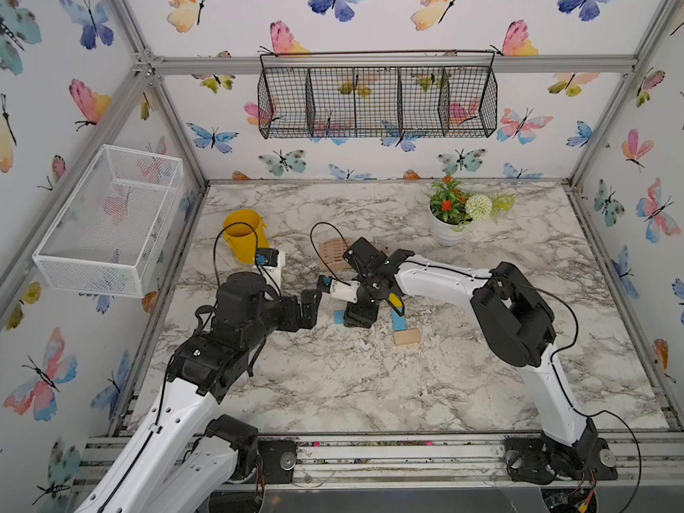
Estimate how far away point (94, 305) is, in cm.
81.9
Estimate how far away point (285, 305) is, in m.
0.67
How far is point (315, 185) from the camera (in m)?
1.25
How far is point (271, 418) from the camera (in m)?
0.81
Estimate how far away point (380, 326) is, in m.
0.94
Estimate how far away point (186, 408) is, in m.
0.48
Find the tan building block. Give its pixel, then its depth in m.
(405, 336), 0.908 m
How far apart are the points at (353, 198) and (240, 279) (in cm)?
64.5
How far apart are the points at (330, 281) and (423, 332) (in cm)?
26.1
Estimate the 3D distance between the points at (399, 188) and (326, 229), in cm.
27.2
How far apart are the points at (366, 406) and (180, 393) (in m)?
0.44
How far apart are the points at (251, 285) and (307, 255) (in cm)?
49.0
